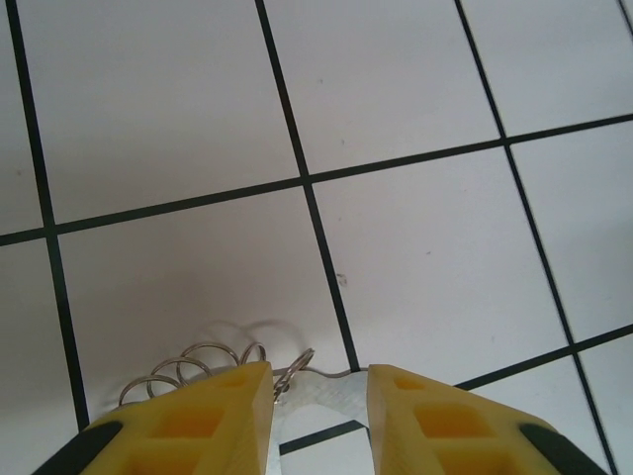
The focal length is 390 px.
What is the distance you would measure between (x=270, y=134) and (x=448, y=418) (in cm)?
13.1

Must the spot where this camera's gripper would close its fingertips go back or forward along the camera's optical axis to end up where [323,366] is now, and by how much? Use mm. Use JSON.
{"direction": "forward", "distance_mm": 60}

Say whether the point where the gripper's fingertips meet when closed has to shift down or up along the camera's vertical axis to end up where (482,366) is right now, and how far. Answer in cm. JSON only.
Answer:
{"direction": "down", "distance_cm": 2.0}

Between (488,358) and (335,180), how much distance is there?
0.100 metres

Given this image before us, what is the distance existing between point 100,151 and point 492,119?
17.5 centimetres

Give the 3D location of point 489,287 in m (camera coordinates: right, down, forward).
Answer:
(0.077, 0.021, 0.172)

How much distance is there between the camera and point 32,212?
145 mm

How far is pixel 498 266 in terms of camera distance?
0.175m

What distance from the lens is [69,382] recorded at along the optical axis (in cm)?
13.8

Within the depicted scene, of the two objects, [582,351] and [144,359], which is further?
[582,351]

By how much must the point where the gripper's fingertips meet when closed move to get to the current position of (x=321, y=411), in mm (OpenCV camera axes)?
(1, 32, 57)

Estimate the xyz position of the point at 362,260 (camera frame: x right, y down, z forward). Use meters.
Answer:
(0.020, 0.009, 0.164)

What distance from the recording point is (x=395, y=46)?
0.607ft

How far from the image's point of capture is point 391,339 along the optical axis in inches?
6.32

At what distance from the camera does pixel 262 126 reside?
0.167 m

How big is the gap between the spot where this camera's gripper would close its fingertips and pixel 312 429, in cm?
6.8

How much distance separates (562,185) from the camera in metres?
0.188

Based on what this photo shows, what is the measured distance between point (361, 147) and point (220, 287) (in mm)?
85

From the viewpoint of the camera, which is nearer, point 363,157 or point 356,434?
point 356,434

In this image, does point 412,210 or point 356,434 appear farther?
point 412,210

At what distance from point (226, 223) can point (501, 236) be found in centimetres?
12.3

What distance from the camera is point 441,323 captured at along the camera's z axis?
16.6cm

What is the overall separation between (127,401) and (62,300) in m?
0.044

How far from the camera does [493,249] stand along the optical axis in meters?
0.176

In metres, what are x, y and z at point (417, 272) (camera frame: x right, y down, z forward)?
(0.044, 0.014, 0.168)
